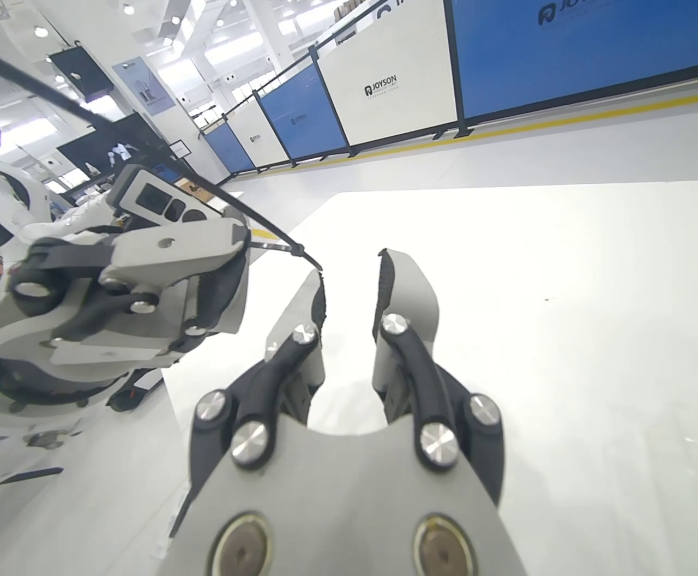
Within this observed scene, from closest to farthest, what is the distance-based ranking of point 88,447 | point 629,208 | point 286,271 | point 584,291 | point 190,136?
point 584,291
point 629,208
point 286,271
point 88,447
point 190,136

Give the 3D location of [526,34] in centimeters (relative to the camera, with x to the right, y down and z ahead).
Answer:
(109.1, -161.6, 166.7)

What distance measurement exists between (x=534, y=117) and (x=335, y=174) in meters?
1.948

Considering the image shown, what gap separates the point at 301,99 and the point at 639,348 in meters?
3.719

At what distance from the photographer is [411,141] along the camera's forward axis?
266.8cm

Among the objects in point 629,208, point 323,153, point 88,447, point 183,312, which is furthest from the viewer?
point 323,153

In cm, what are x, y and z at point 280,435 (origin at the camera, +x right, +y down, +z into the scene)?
(-2.2, 4.2, 6.1)

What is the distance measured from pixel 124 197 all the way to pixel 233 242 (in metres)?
0.129

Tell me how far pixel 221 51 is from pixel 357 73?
3.610m

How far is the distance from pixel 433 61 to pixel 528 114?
0.916 meters

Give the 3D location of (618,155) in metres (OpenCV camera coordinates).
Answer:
(1.386, -0.630, 1.341)

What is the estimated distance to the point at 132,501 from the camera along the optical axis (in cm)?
102.0

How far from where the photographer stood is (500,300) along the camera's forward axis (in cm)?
27.5

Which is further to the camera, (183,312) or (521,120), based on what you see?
(521,120)

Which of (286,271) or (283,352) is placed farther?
(286,271)

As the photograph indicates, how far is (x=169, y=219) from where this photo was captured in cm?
18.1

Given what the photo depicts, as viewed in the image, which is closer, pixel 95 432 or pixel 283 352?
pixel 283 352

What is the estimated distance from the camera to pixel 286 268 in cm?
50.1

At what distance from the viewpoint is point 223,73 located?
4.429 m

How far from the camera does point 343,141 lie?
3.158m

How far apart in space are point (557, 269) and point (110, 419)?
88.79 inches

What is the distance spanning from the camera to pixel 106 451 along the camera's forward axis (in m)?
1.266

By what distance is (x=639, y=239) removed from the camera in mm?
259
